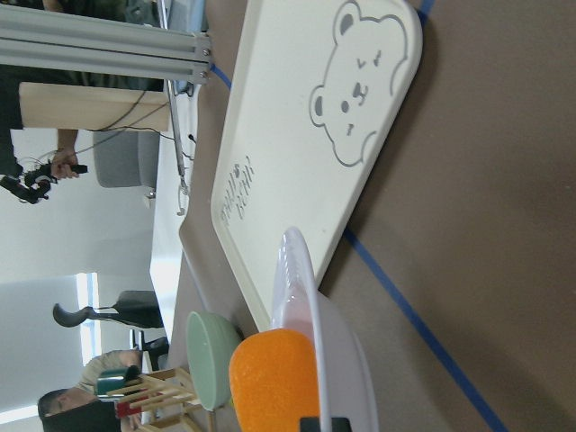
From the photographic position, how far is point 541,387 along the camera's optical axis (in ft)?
0.70

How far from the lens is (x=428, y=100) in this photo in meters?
0.26

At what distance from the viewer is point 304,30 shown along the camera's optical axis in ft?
1.26

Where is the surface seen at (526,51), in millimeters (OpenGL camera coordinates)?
(120, 82, -208)

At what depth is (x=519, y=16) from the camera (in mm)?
209

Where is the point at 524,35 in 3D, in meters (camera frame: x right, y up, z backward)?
(0.119, 0.090, -0.208)

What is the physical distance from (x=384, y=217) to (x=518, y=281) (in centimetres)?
10.7

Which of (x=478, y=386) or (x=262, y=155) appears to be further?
(x=262, y=155)

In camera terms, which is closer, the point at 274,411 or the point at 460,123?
the point at 274,411

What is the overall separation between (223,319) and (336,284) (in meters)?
0.26

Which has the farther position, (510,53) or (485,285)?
(485,285)

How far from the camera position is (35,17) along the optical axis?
1.604ft

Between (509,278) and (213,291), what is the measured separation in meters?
0.53

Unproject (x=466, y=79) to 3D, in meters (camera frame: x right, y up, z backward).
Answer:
(0.103, 0.078, -0.239)

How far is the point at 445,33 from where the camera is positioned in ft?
0.82

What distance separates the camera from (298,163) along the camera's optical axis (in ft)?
1.35

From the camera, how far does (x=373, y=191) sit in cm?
31.6

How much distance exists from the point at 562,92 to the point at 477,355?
15.2 centimetres

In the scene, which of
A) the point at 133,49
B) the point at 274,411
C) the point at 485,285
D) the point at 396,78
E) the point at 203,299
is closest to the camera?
the point at 274,411

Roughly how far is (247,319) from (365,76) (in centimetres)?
36.4

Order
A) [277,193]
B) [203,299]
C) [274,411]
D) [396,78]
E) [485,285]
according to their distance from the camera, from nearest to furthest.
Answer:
[274,411]
[485,285]
[396,78]
[277,193]
[203,299]

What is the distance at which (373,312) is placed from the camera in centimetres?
32.7

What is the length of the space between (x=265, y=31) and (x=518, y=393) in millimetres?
405
